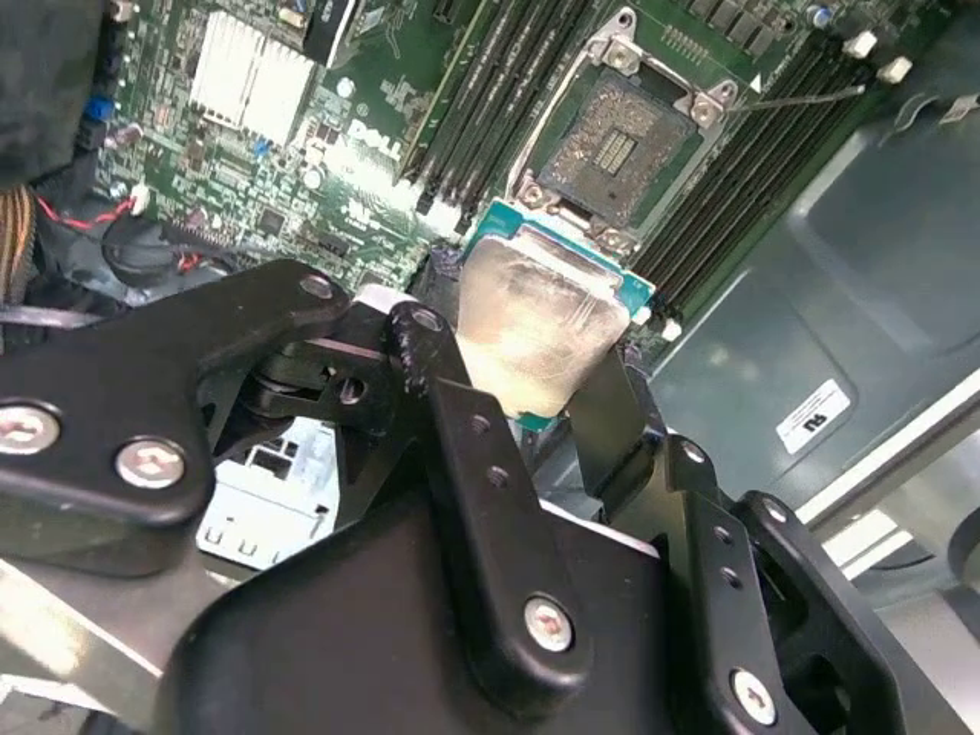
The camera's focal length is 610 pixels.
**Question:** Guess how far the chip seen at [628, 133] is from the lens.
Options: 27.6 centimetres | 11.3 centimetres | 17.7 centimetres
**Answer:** 27.6 centimetres

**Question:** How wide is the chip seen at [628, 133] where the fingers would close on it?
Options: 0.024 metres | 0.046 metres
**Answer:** 0.046 metres

